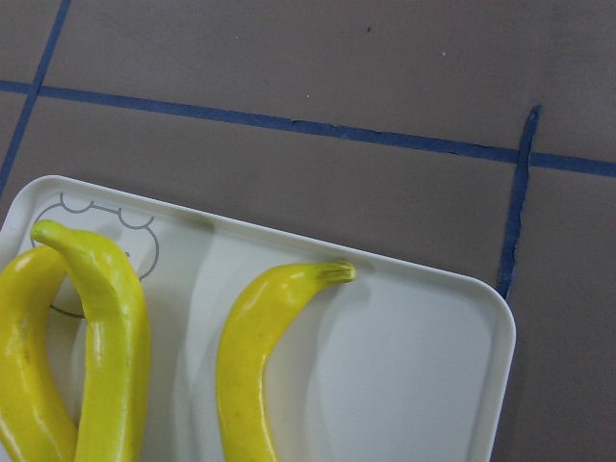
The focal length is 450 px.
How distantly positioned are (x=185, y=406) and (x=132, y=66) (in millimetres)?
277

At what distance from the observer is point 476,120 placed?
1.037ft

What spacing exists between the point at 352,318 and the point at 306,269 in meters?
0.046

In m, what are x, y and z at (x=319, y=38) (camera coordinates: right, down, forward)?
(0.008, -0.153, 0.352)

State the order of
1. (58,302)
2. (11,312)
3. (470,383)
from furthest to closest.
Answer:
(58,302), (11,312), (470,383)

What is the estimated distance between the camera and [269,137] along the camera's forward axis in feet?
1.124

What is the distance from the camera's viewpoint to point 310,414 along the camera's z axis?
0.295m

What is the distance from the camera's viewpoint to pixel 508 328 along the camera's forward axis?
0.279 meters

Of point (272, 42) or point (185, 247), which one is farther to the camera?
point (272, 42)

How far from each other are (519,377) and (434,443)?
0.066 meters

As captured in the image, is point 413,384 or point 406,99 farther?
point 406,99

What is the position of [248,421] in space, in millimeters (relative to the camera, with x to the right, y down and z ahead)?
(-36, 114, 272)

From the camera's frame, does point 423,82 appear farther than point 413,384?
Yes

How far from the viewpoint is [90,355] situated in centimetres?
29.3

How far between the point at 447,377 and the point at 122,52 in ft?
1.191

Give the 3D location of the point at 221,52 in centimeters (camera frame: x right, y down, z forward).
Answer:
(-7.1, -14.8, 36.6)

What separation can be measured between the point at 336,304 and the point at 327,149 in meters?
0.114

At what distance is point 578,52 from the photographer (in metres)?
0.313

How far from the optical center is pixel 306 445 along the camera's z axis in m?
0.291

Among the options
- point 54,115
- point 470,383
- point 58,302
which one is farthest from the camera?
point 54,115

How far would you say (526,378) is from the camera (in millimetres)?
277

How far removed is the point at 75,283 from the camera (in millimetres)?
286

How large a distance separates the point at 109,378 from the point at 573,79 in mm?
372
